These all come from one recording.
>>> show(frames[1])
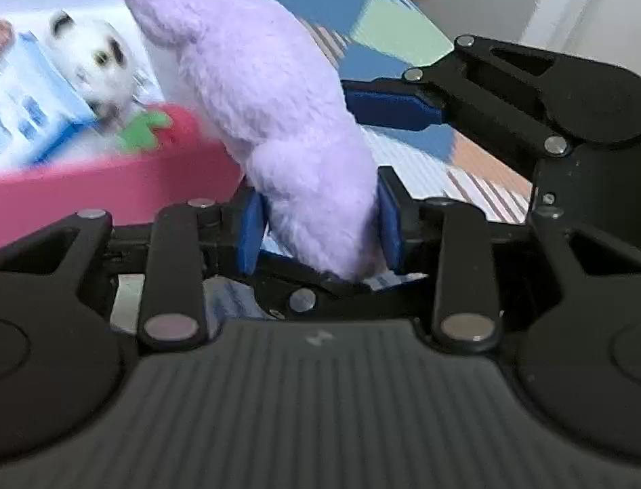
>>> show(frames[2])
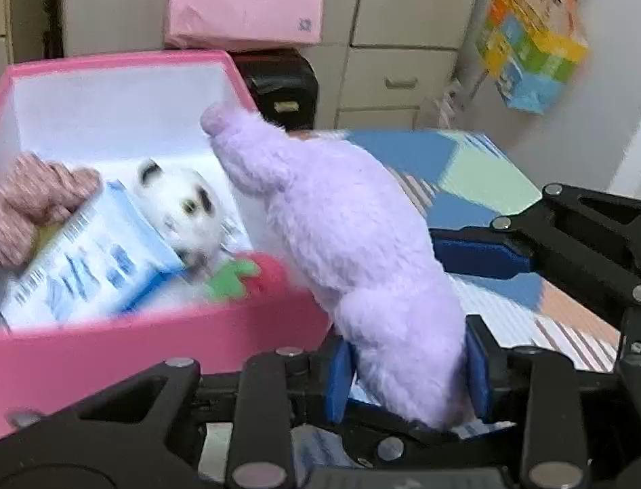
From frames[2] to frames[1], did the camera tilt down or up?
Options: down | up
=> down
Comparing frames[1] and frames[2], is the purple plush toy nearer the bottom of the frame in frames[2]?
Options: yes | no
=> yes
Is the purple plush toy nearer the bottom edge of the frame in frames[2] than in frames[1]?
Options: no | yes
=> yes
